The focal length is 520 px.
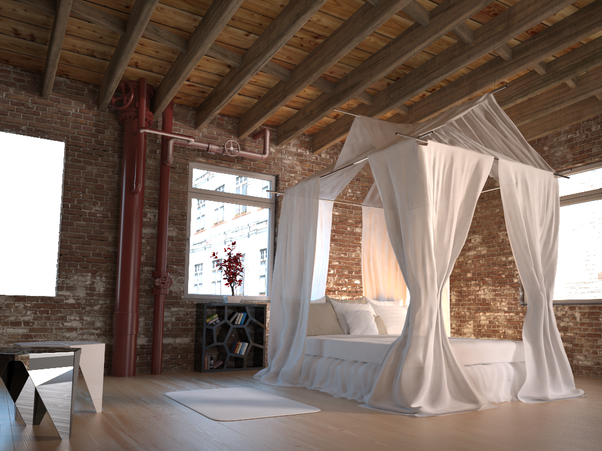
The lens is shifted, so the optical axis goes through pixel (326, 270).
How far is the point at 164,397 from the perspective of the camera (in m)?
4.40

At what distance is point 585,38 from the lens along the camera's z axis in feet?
17.3

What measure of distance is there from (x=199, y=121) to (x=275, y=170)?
4.09 feet

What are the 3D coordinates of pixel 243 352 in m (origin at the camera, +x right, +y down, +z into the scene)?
(-1.05, 1.04, 6.57)

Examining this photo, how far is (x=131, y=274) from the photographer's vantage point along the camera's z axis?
5.88 m

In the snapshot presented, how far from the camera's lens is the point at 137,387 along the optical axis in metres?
4.96

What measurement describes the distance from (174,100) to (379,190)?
11.4ft

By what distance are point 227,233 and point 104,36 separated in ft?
8.95

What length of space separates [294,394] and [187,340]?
7.81 feet

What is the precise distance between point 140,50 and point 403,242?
3.52 meters

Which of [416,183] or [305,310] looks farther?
[305,310]

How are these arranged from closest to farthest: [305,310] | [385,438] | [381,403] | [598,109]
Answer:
[385,438]
[381,403]
[305,310]
[598,109]

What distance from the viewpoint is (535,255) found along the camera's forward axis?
15.5 feet

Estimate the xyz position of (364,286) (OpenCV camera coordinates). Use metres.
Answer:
(0.48, 0.21, 6.48)

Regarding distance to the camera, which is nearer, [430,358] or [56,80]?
[430,358]

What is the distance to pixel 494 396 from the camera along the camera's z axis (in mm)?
4355

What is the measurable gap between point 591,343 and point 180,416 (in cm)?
510

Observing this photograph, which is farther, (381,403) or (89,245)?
(89,245)

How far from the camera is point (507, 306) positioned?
747cm

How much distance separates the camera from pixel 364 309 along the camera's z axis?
609cm

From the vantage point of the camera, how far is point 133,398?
4.31 m

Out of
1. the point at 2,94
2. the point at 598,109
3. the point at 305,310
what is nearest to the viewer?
the point at 305,310

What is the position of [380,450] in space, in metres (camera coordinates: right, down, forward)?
(0.29, 0.95, 2.75)
